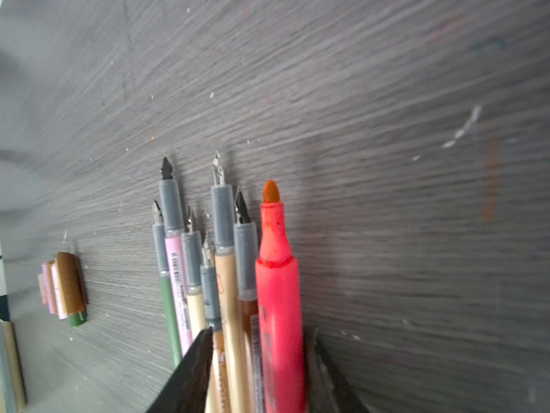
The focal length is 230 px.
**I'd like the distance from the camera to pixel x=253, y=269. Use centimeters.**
9.9

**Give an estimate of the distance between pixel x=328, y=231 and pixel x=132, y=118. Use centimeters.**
15.0

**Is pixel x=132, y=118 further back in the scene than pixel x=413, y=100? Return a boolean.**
true

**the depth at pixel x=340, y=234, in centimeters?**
8.7

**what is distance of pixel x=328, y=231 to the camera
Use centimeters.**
8.9

